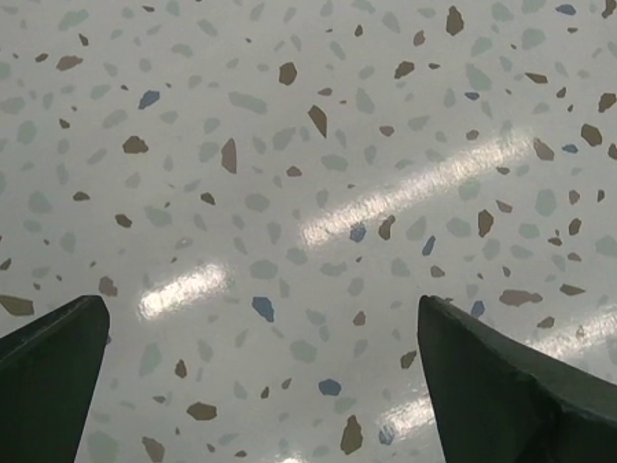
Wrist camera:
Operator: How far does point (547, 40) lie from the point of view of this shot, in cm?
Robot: 42.7 centimeters
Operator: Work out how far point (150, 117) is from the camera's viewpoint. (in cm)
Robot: 40.9 centimeters
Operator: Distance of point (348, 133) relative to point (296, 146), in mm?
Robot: 41 millimeters
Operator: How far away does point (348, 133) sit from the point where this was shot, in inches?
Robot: 16.2 inches
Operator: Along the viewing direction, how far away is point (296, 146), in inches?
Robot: 16.1 inches
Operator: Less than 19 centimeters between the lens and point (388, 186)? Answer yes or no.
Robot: no
